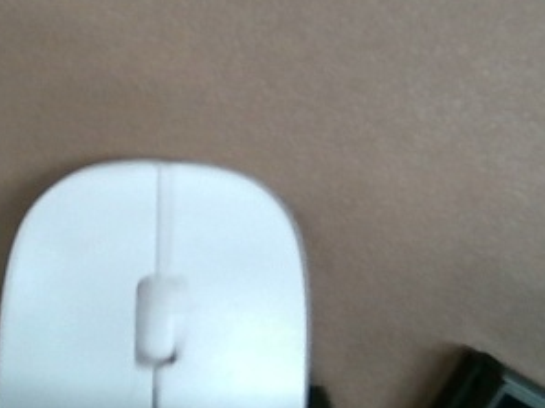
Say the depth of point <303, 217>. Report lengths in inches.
5.7 in

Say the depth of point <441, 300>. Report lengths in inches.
6.0 in

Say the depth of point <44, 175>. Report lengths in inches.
5.2 in

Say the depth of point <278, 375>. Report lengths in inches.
4.6 in

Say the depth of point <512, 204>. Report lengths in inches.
6.0 in

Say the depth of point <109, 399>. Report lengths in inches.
4.4 in

